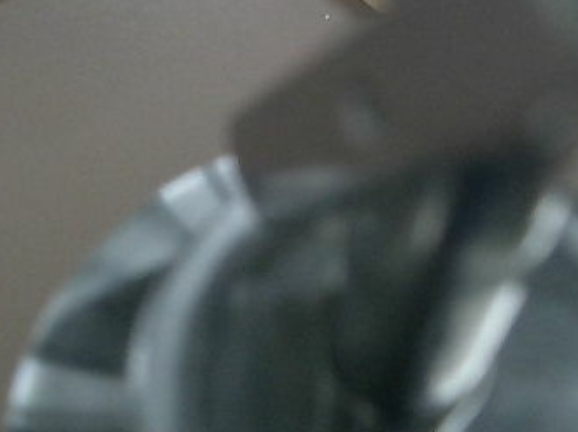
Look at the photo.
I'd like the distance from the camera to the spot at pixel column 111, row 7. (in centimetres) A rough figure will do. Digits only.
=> 33
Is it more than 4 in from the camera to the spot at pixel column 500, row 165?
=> Yes
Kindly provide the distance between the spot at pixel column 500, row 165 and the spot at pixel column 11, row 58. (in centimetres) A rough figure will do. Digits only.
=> 23
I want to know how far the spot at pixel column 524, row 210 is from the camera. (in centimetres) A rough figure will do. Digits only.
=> 14
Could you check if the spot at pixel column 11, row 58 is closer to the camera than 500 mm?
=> Yes
